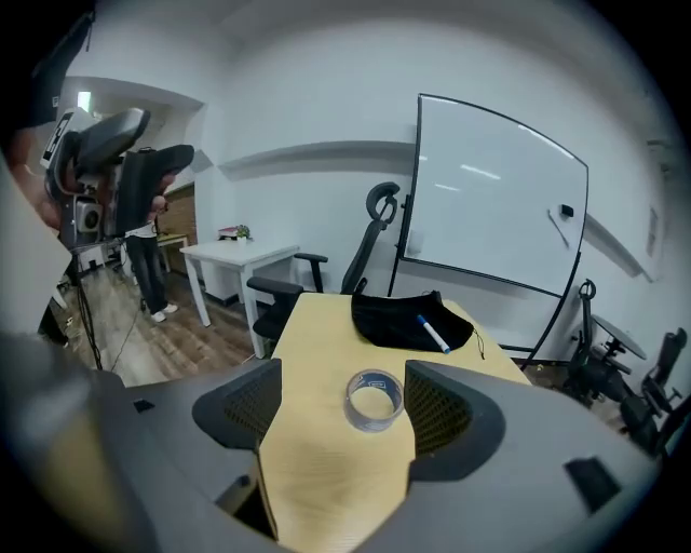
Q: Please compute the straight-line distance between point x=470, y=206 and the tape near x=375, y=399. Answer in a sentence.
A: Measured in 3D, the distance from point x=470, y=206 to the tape near x=375, y=399 is 0.845 m.
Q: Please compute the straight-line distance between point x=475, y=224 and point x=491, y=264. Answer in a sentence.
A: Measured in 3D, the distance from point x=475, y=224 to point x=491, y=264 is 0.223 m.
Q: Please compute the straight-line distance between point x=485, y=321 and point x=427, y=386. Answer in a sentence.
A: Measured in 3D, the distance from point x=485, y=321 to point x=427, y=386 is 1.413 m.
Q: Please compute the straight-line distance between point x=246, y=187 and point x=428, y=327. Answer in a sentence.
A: Measured in 3D, the distance from point x=246, y=187 to point x=428, y=327 is 1.669 m.
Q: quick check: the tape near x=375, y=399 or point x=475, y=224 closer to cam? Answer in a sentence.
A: Comparing the tape near x=375, y=399 and point x=475, y=224, the smaller distance from the camera belongs to the tape near x=375, y=399.
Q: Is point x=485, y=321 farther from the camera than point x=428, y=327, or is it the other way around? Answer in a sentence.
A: Out of point x=485, y=321 and point x=428, y=327, the one further from the camera is point x=485, y=321.
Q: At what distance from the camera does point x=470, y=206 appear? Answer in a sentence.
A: From where the picture was taken, point x=470, y=206 is about 0.611 m away.
